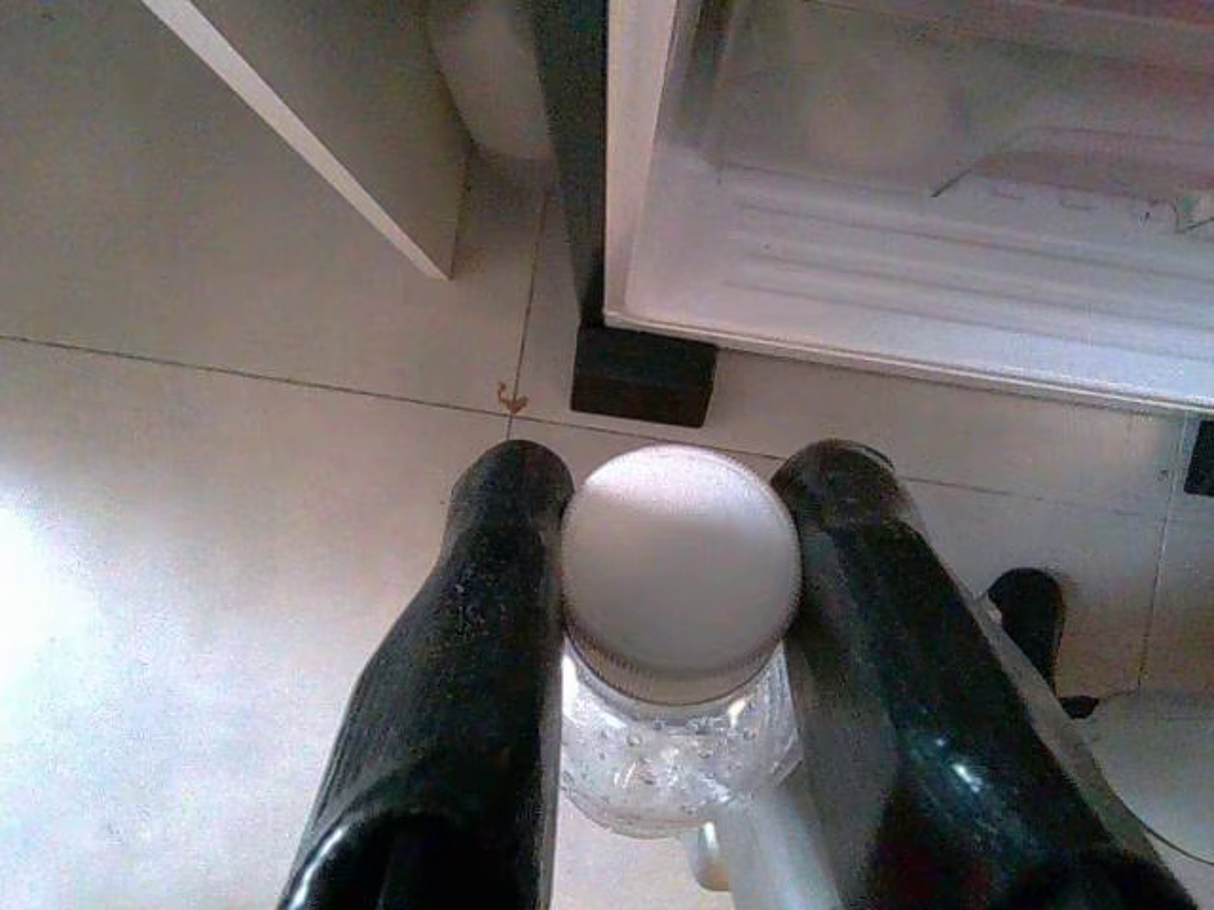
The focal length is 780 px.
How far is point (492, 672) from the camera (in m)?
0.060
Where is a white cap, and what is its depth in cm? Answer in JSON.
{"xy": [680, 554], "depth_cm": 8.2}
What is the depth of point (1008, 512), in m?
0.670
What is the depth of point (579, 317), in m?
0.607
